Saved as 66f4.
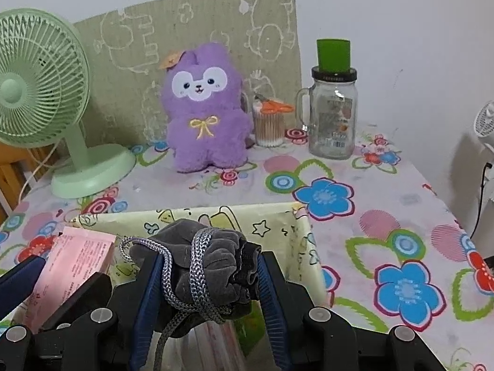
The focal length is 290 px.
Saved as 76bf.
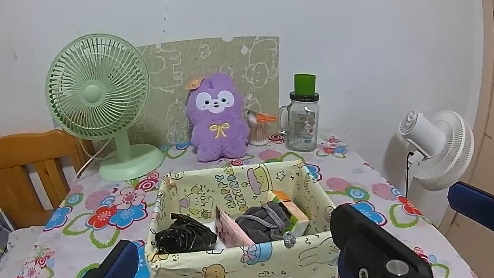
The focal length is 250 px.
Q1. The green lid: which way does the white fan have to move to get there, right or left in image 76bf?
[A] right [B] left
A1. B

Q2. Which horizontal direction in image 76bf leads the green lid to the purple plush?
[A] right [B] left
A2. B

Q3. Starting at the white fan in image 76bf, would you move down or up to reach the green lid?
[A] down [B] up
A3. B

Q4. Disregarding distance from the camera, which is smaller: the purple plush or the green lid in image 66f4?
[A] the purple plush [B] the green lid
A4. B

